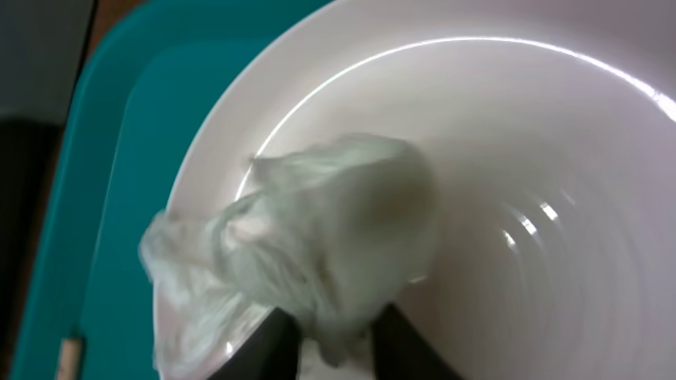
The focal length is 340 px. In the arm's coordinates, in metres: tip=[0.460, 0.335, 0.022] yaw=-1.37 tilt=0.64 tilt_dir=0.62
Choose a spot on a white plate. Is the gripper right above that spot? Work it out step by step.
White plate: pixel (499, 82)
Going straight down, the gripper lands at: (334, 314)
Gap right in the picture ≈ 0.047 m
Gap up in the picture ≈ 0.067 m
Picture right, in the arm's axes = (cos(yaw), sin(yaw)) = (cos(-1.37), sin(-1.37)) = (0.199, -0.980)
Picture up, in the arm's axes = (-sin(yaw), cos(yaw)) = (0.980, 0.199)
Move = gap right × picture right + gap up × picture up = 0.047 × (0.199, -0.980) + 0.067 × (0.980, 0.199) = (0.075, -0.033) m
Target = tip + move = (0.460, 0.335) + (0.075, -0.033) = (0.535, 0.302) m
Length of the move = √(0.075² + (-0.033)²) = 0.082 m
Lined up (within 0.02 m)? 0.082 ≥ 0.02, so no
